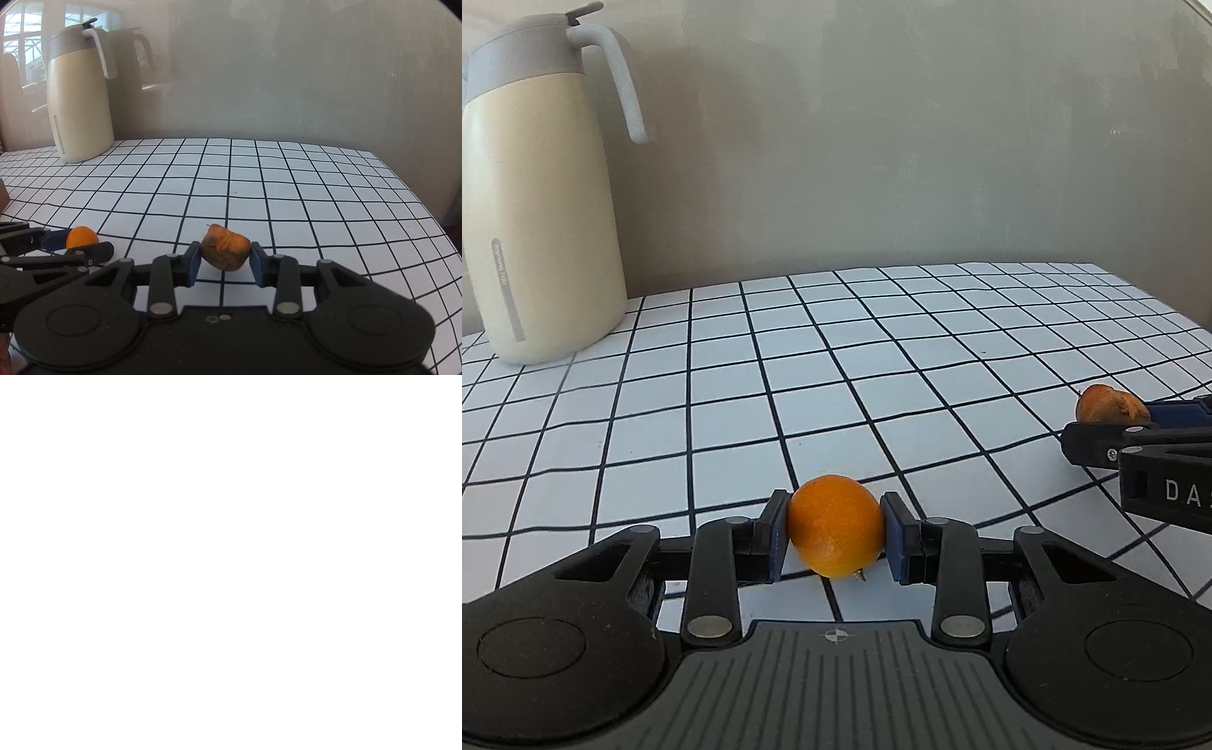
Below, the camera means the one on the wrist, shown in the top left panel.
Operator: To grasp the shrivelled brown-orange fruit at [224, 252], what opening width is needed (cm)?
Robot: About 3.0 centimeters.
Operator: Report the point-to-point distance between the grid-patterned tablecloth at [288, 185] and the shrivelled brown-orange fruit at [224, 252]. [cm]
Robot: Around 19.3 centimeters, point to point.
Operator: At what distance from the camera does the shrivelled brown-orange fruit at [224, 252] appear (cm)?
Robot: The camera is 12.6 centimeters from the shrivelled brown-orange fruit at [224, 252].
